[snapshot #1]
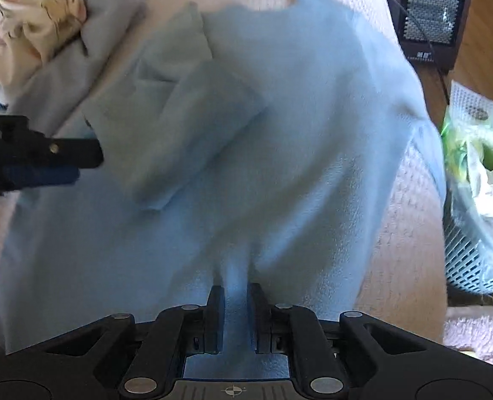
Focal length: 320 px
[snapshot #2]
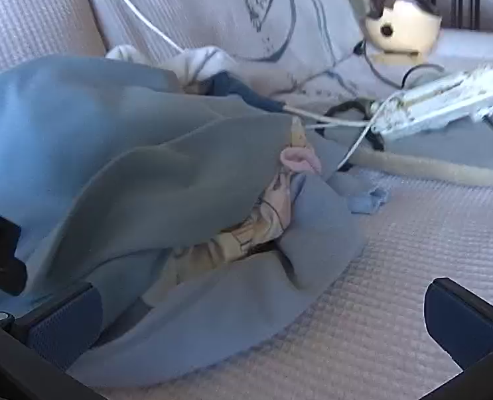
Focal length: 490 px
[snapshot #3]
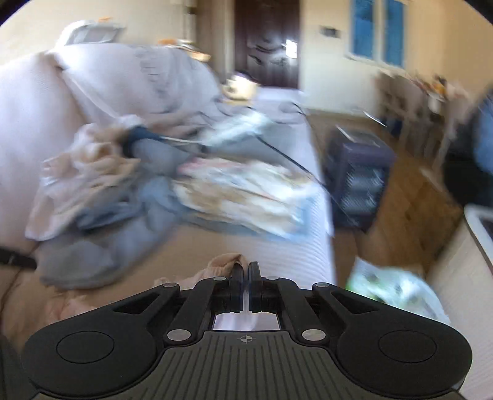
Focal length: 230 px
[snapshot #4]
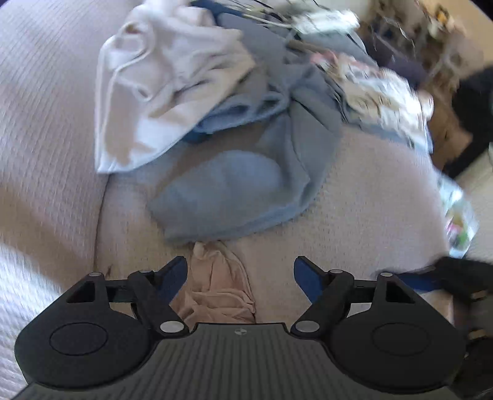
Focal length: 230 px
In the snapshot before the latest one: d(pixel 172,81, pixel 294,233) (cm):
103.9
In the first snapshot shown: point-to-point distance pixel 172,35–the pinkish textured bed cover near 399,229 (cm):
25.2
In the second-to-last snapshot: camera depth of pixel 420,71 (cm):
220.5
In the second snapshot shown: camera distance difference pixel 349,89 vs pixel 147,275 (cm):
74.1
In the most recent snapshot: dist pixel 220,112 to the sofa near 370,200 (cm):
23.5
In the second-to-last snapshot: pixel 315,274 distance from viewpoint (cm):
35.5
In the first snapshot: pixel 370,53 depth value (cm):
23.3
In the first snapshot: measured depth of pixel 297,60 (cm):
23.1
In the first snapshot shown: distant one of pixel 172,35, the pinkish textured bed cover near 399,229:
pixel 172,35
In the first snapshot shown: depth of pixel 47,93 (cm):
25.1
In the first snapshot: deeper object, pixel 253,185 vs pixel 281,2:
pixel 281,2
